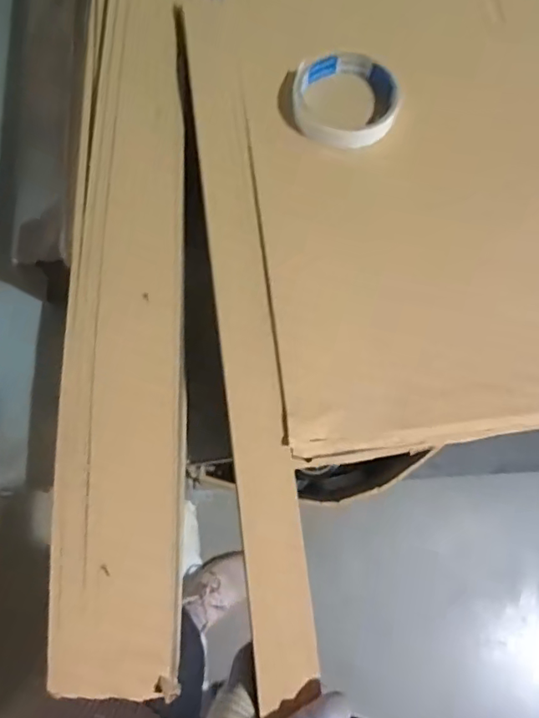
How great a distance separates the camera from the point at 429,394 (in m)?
0.394

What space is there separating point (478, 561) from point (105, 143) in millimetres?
1223

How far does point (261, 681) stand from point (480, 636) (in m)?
1.137

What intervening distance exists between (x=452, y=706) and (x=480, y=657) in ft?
0.440

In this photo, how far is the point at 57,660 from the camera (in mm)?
335

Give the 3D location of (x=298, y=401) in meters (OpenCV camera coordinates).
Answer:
(0.021, 0.030, 0.382)

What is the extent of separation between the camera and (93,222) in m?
0.408

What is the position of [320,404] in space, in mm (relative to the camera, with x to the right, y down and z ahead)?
(37, 33, 386)

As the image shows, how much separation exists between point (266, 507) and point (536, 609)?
3.790 feet

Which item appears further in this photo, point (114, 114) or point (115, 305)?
point (114, 114)

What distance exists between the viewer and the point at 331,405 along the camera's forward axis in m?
0.387

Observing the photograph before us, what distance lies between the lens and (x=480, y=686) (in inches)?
48.77

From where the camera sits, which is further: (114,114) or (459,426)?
(114,114)

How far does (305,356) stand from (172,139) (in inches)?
8.46

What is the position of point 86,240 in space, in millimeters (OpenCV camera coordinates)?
(-138, -89, 404)

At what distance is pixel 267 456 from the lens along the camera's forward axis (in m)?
0.369

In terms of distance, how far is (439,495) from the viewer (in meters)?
1.262

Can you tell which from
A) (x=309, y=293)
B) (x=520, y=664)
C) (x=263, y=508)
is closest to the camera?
(x=263, y=508)

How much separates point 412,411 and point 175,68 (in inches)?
13.95

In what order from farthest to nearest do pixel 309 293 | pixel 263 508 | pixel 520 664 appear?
pixel 520 664 > pixel 309 293 > pixel 263 508

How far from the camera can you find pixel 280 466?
36.7 cm

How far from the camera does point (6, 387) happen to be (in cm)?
44.1
